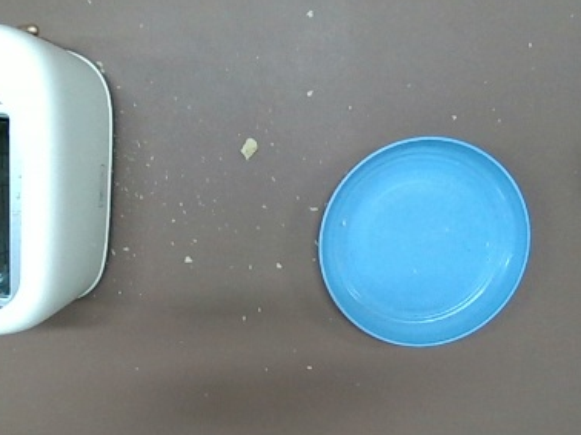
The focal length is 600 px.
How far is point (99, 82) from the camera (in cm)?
51.5
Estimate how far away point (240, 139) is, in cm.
56.0
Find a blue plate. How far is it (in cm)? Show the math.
Position in the image: (424, 229)
Endpoints: (320, 241), (529, 241)
Size in the image = 529 - 320 = 209 px
Physical size ≈ 19.6 cm
Distance from the camera = focal length * physical size / size in the image = 600 * 19.6 / 209 = 56.3 cm
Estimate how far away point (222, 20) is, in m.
0.54
